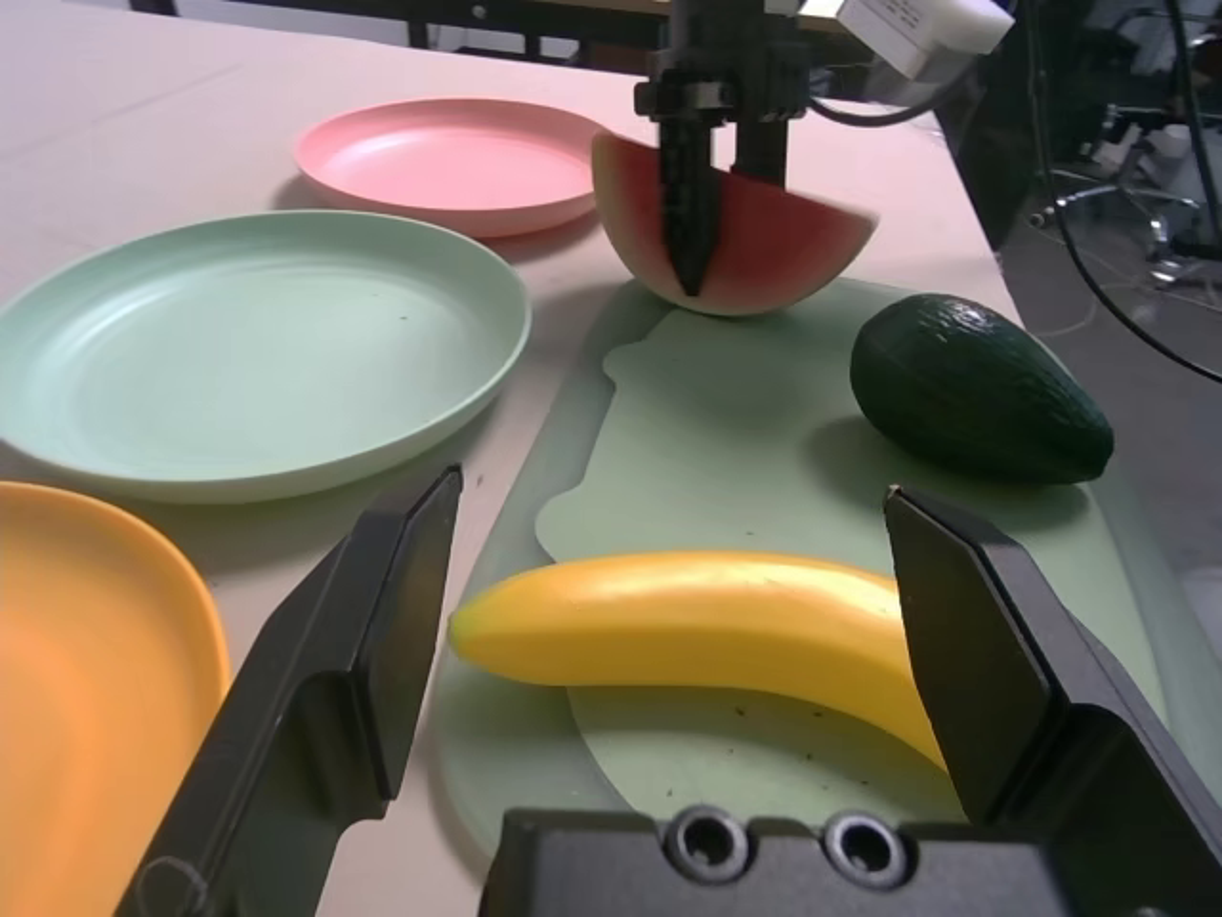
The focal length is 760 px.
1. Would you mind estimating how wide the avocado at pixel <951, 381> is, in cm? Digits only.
5.5
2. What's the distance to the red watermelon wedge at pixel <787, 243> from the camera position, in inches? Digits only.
12.8
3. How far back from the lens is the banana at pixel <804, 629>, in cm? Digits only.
19.4
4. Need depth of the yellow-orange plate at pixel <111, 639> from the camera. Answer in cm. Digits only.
20.7
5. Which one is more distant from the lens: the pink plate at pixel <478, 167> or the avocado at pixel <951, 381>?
pink plate
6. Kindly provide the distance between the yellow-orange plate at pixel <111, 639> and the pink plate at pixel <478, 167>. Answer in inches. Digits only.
15.6
